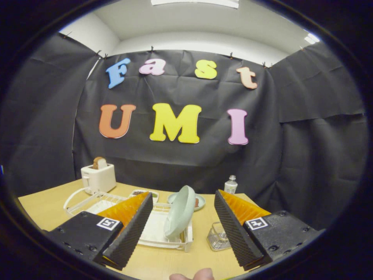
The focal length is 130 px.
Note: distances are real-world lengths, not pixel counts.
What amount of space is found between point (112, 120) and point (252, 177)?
4.005ft

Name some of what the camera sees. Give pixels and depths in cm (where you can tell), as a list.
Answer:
- wire basket [217, 238]
- dish rack [159, 233]: 28.9 cm

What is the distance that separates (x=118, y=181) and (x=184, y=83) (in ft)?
3.399

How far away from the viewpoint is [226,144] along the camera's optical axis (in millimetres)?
880

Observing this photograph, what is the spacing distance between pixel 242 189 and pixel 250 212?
944 mm

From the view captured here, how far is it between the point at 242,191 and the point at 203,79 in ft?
3.583

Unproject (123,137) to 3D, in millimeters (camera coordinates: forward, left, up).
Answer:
(857, 470, 24)

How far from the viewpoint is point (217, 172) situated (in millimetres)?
869

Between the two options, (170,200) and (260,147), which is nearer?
(170,200)

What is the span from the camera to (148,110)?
878 mm

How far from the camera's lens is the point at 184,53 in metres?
0.906

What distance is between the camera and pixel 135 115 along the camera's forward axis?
2.853 ft

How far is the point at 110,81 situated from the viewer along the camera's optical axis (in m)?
0.852

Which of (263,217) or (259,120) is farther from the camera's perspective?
(259,120)

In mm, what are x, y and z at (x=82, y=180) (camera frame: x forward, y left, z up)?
(427, 521, -227)

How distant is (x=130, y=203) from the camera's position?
0.101 metres

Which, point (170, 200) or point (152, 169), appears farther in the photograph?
point (152, 169)

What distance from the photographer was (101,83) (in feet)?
2.756
